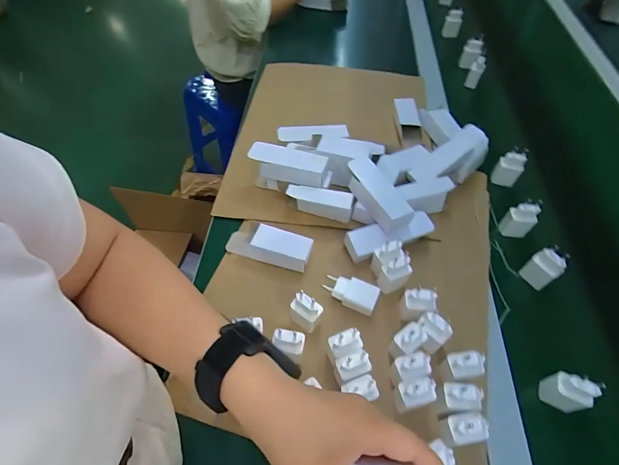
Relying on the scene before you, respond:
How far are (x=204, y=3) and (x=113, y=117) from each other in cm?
96.1

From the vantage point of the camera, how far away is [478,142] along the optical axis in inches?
23.26

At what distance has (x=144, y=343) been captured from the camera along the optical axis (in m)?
0.279

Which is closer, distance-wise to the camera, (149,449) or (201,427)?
(149,449)

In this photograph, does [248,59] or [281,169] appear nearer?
[281,169]

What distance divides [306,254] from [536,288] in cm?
36.0

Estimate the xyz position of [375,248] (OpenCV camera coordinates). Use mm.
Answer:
(99, 24, 528)

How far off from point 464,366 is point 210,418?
0.310 metres

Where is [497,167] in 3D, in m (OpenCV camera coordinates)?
(0.346, -0.120, 0.647)

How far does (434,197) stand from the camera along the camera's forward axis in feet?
1.887

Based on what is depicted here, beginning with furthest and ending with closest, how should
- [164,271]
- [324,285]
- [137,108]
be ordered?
[137,108], [324,285], [164,271]

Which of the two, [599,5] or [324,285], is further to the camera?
[599,5]

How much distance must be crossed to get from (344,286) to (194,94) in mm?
1048

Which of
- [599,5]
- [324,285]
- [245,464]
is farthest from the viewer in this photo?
[599,5]

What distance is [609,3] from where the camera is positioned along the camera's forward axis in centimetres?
101.4

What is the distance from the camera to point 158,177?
5.646ft

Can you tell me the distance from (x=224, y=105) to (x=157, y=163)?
2.143 feet

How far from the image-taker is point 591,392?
40.9 cm

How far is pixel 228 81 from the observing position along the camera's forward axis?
112.5 cm

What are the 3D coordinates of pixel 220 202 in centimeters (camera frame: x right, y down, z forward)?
(-15.5, -5.3, 61.4)

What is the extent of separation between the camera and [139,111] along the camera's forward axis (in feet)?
5.234

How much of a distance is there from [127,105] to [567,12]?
1.795 metres

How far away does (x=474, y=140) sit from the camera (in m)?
0.588
